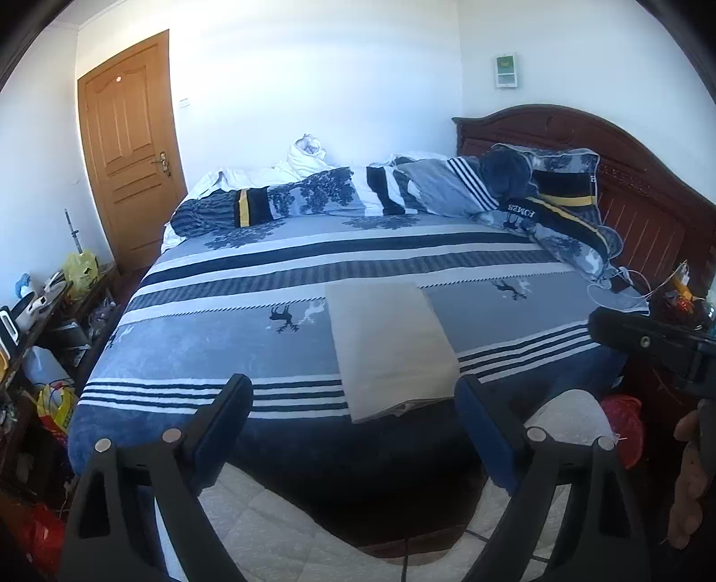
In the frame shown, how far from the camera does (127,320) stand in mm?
664

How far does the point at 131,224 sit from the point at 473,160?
266.6cm

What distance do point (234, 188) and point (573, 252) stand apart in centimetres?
164.7

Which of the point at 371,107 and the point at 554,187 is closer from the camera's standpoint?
the point at 554,187

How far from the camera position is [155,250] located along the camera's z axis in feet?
6.648

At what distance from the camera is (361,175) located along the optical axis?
1.188 m

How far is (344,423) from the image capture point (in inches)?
16.67

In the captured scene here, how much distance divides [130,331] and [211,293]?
0.296 meters

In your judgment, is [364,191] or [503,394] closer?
[503,394]

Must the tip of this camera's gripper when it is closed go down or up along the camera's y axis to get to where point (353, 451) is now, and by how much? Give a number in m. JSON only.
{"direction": "down", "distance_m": 0.216}

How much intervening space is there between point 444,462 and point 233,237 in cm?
112.3

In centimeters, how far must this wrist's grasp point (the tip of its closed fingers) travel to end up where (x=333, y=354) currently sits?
42.1

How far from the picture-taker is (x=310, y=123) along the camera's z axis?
1.784 meters

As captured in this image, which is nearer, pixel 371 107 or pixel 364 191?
pixel 364 191

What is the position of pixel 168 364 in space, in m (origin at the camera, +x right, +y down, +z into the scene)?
(-0.431, 0.148, 0.517)

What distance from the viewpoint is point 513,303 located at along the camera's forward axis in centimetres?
64.5

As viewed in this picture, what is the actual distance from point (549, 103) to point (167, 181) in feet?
9.306

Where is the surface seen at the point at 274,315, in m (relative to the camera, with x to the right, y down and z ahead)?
(-0.196, 0.038, 0.649)

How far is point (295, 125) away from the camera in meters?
1.764

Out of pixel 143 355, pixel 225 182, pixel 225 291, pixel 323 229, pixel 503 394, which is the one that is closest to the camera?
pixel 503 394

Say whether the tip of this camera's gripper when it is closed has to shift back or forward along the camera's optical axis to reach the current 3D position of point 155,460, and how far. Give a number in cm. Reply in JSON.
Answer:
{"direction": "back", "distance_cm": 7.6}

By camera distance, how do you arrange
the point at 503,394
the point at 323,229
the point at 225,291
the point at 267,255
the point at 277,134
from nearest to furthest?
the point at 503,394 → the point at 225,291 → the point at 267,255 → the point at 323,229 → the point at 277,134

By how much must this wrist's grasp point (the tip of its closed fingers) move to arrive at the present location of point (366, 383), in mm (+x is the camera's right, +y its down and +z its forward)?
(21, 108, 327)

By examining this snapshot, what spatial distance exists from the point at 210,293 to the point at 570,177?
154.0cm

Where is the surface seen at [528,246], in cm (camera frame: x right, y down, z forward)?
(68.6, -21.1, 91.7)

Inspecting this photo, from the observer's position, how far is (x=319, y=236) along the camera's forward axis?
1.014m

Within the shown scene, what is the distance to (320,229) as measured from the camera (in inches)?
42.39
